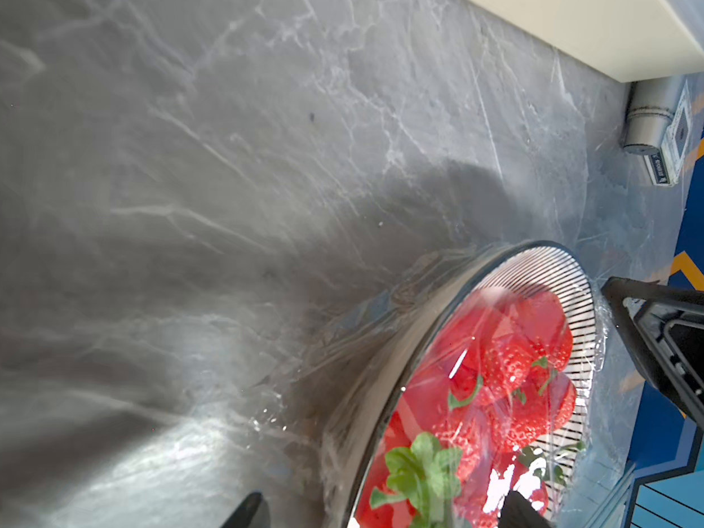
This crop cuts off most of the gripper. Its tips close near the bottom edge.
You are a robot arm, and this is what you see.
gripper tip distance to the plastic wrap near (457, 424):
5 cm
